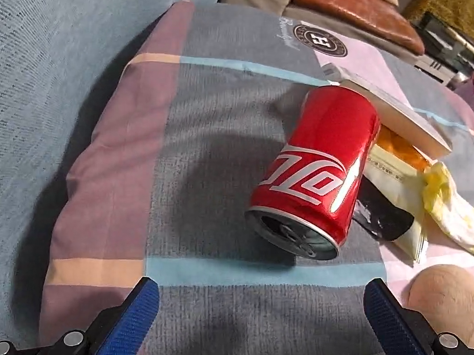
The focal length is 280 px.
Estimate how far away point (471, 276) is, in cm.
17.2
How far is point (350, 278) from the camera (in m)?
0.171
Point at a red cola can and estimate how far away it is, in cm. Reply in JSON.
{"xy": [301, 208], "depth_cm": 12.5}
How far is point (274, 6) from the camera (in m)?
0.830
